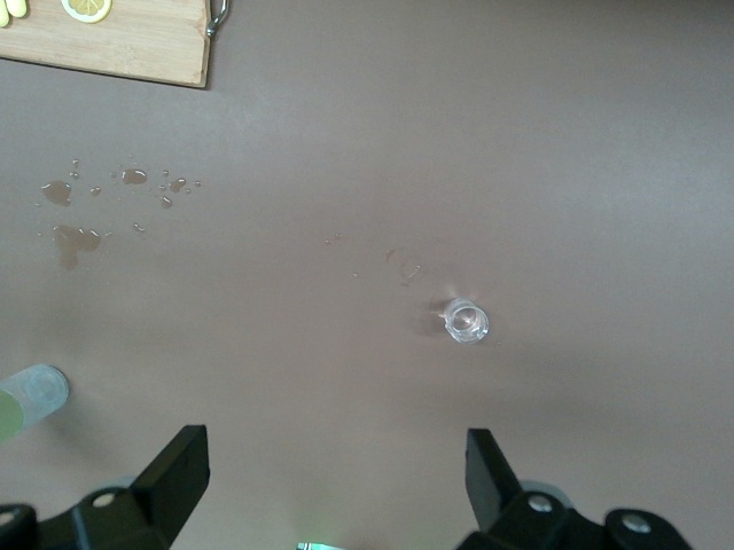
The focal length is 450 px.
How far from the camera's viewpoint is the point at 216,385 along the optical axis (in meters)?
0.64

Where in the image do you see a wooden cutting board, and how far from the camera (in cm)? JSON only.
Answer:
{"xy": [139, 47], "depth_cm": 54.7}

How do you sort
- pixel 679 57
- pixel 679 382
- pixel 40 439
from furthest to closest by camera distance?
pixel 40 439 > pixel 679 382 > pixel 679 57

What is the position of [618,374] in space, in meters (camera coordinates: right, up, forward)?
(0.346, -0.135, 0.614)

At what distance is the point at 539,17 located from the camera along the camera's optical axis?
1.783ft

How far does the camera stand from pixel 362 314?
61.2 centimetres

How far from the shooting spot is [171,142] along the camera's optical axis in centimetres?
58.3

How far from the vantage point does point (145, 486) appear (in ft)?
0.37

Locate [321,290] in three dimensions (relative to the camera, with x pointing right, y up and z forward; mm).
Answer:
(-66, -18, 609)

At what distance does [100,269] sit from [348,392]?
38.6cm

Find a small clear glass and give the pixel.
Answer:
[467, 322]

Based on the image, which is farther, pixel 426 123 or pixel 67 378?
pixel 67 378

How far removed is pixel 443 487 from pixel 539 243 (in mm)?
380

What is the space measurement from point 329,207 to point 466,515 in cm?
49.4

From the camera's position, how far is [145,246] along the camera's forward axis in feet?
1.99

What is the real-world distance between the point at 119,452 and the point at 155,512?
2.164 ft

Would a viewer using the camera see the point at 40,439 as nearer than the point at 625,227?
No

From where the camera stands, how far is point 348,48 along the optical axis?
1.826ft

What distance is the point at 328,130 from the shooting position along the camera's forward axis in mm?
574

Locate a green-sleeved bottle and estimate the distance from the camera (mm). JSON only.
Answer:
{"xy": [29, 399], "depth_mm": 577}
